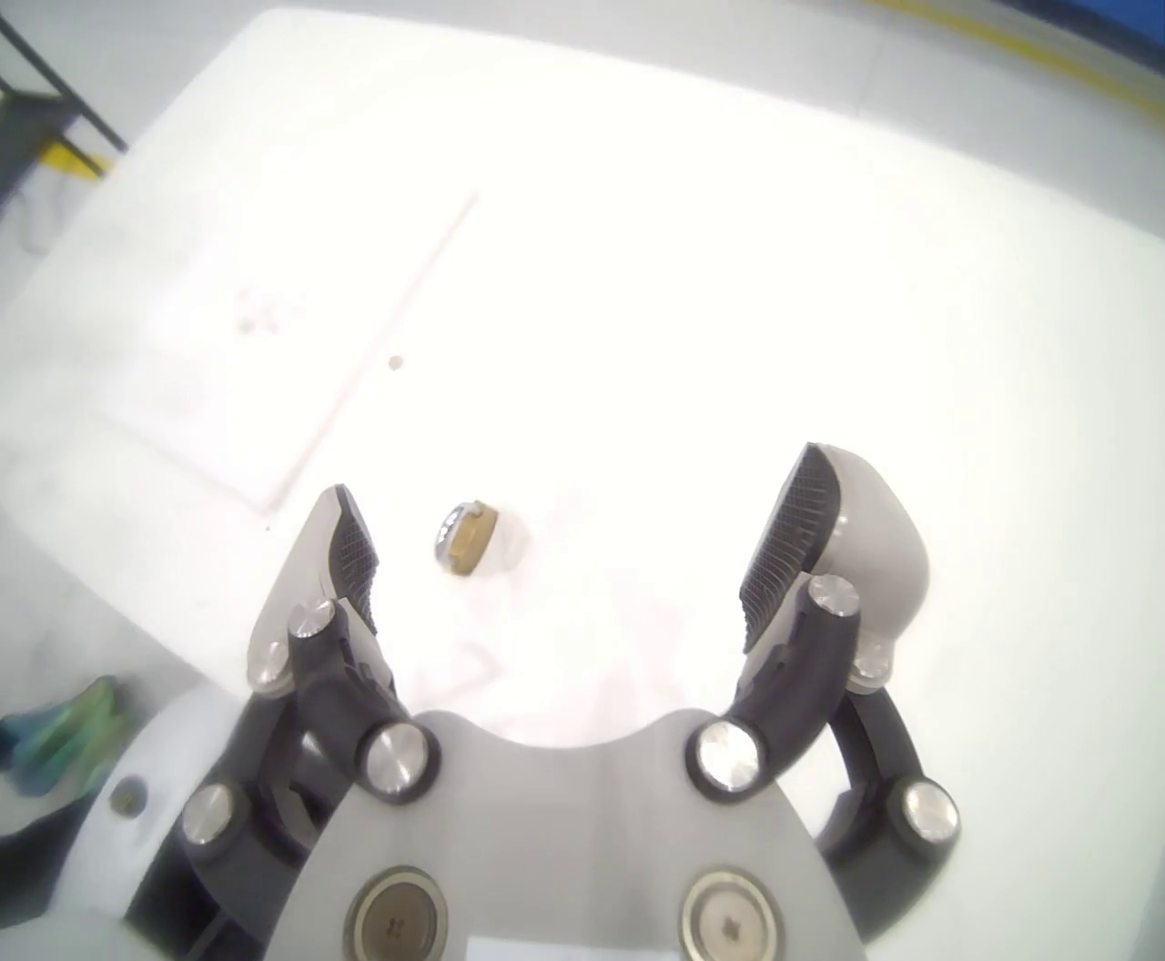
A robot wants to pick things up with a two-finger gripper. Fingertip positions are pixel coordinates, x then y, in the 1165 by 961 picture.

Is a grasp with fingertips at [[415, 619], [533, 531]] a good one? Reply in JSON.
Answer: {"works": false, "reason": "slips"}

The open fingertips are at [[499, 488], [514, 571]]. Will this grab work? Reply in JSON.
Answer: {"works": false, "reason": "slips"}

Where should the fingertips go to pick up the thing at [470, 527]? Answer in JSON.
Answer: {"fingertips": [[439, 524], [490, 552]]}

